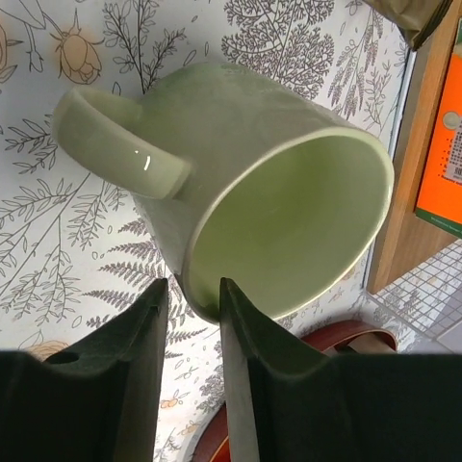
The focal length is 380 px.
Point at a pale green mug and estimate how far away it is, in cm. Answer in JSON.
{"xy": [261, 192], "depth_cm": 18.9}
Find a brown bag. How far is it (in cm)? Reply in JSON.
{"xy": [418, 18], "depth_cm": 18.1}
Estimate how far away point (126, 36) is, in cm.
15.9
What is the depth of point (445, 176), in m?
0.293
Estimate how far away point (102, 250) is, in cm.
20.8
